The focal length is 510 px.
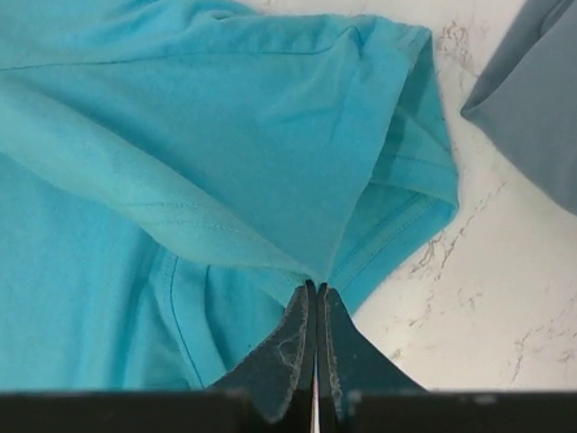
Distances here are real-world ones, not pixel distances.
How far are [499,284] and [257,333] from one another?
0.443 ft

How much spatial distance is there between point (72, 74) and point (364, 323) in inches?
7.55

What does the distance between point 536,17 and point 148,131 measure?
0.208 m

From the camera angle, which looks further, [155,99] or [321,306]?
[155,99]

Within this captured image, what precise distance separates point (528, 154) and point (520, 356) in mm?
114

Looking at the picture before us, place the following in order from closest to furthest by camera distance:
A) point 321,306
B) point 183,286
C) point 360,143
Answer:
point 321,306 < point 360,143 < point 183,286

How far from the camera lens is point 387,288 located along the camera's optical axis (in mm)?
273

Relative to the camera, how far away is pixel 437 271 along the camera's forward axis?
0.272 meters

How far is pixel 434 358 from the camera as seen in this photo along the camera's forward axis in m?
0.274

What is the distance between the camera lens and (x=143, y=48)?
25.2 centimetres

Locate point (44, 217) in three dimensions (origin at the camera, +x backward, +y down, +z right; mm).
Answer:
(-269, 1, -125)

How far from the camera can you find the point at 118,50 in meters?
0.253

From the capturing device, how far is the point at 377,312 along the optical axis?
0.273 m

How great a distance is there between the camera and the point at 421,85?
0.264 meters

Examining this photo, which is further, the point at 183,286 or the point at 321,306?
the point at 183,286

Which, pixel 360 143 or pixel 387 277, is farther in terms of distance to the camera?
pixel 387 277

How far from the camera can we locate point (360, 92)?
25.0 cm

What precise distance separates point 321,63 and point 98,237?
14.4 cm

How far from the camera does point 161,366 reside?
0.874 ft

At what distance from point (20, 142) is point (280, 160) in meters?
0.111

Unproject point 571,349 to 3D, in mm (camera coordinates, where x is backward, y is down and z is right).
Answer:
(-273, 75, 160)

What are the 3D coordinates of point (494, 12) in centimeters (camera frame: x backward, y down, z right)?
(-26.8, -11.0, 11.1)

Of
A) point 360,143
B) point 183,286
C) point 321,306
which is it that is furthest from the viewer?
point 183,286
